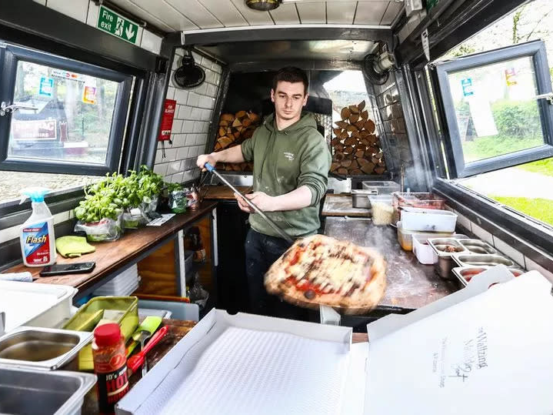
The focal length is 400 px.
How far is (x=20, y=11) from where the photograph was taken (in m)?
2.09

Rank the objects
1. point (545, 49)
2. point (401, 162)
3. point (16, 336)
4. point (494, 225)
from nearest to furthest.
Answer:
point (16, 336) < point (545, 49) < point (494, 225) < point (401, 162)

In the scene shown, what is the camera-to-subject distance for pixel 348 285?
1.77 m

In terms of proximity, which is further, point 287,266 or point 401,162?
point 401,162

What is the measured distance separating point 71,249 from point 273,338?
178 centimetres

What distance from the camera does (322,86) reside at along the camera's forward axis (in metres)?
4.57

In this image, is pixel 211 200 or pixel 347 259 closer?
pixel 347 259

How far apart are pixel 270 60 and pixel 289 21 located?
1143mm

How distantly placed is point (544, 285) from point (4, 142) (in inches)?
106

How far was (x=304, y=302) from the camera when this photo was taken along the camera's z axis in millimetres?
1643

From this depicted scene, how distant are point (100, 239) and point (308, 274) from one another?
1535 mm

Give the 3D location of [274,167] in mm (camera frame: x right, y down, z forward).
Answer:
(-12, -302, 3030)

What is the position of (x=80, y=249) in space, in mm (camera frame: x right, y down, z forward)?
(-1176, 254, 2381)

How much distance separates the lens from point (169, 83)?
3681mm

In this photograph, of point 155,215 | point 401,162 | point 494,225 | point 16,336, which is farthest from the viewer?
point 401,162

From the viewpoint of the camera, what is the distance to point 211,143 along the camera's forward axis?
16.3 feet

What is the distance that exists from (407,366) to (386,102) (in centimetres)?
365

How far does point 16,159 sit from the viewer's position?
98.4 inches

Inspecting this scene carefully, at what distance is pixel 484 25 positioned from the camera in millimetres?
2075

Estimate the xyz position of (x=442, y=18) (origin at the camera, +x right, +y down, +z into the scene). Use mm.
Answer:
(941, -1072, 2285)

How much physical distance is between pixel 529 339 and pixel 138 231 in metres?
2.71

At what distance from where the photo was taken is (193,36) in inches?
139

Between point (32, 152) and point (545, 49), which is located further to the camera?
point (32, 152)
